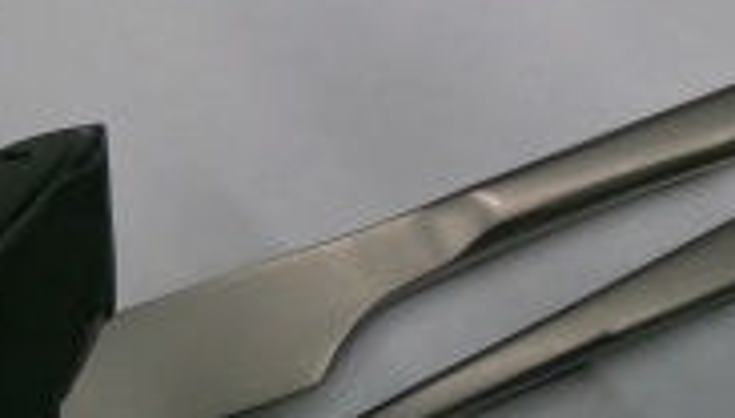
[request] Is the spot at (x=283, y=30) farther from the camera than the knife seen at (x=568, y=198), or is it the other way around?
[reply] spot at (x=283, y=30)
